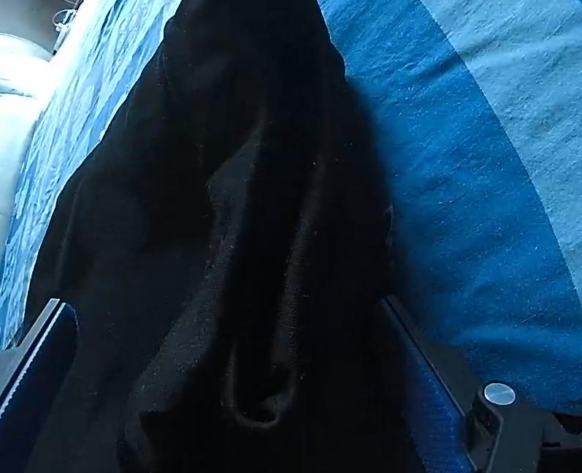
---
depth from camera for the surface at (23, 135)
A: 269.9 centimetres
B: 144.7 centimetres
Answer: B
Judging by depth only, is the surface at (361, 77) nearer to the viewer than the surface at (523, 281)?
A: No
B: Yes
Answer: A
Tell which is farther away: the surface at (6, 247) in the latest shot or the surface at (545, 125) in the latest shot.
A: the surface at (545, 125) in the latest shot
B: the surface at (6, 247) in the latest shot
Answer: B
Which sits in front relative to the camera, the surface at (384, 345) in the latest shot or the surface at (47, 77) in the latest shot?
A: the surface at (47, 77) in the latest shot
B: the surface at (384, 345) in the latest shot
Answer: B
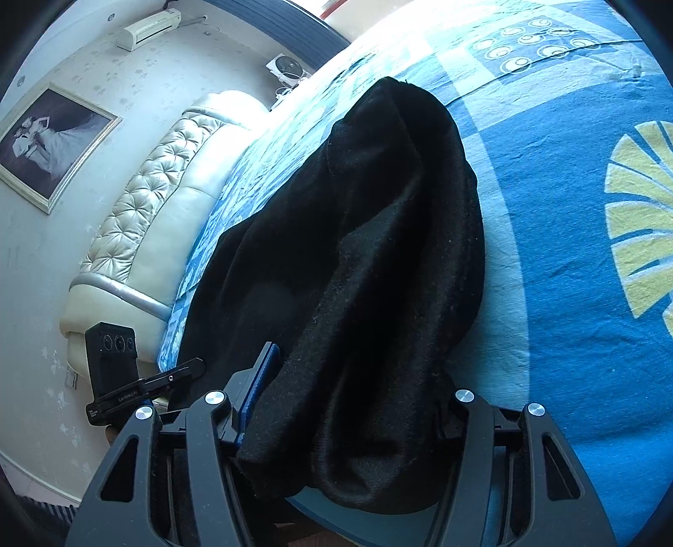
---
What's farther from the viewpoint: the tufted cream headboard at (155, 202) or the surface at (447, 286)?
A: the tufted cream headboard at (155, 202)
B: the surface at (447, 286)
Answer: A
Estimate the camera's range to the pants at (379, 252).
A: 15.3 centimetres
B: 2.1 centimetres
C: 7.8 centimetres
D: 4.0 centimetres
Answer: C
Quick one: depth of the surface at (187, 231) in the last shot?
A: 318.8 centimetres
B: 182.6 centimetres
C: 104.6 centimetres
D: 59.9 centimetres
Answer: C
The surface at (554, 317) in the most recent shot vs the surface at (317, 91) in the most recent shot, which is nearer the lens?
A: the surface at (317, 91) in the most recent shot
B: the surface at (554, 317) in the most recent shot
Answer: B
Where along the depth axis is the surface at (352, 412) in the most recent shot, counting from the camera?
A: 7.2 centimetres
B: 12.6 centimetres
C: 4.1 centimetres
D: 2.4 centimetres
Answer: A
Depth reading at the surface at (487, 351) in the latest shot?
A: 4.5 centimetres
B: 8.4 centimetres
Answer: B
